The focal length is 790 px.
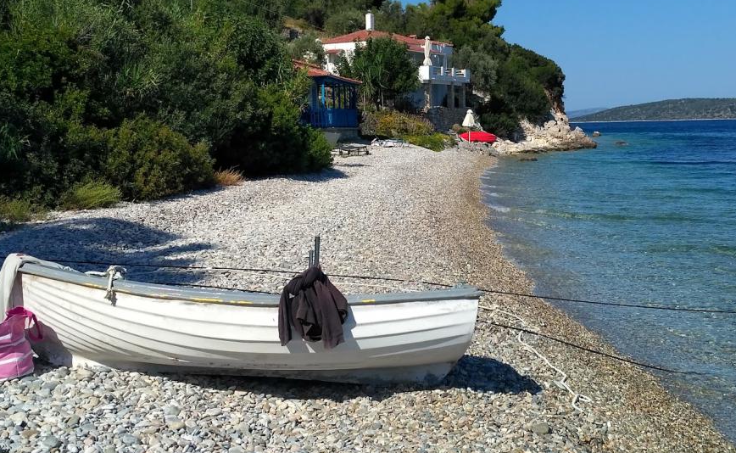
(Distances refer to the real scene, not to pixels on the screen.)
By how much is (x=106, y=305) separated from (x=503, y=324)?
4.83m

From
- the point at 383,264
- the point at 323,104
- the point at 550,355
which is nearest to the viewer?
the point at 550,355

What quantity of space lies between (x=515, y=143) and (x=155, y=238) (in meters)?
45.7

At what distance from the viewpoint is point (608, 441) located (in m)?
6.45

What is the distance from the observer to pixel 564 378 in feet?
25.6

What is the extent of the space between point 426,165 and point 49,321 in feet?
88.7

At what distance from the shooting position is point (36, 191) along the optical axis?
1521cm

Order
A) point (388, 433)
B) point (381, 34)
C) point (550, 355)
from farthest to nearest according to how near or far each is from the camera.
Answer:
point (381, 34) → point (550, 355) → point (388, 433)

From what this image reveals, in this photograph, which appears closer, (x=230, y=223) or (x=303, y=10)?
(x=230, y=223)

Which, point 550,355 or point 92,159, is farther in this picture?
point 92,159

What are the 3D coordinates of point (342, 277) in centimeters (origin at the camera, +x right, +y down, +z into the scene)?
(-32, 67, 1038)

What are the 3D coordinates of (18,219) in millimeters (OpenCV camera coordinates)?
(-5870, -105, 13854)

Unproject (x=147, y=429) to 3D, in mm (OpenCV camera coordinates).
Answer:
(-1599, 1483, 5837)

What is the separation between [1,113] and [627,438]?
13.1 m

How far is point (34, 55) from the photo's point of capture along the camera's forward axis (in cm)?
1641

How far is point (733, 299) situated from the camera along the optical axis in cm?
1209

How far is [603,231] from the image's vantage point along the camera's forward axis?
19.3 metres

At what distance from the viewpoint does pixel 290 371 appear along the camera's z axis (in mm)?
6622

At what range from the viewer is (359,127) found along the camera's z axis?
140 feet

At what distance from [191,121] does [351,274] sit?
10.3m

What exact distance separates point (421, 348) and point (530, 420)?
3.60 feet

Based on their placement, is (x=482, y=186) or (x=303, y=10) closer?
(x=482, y=186)

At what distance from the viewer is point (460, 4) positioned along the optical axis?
250 ft
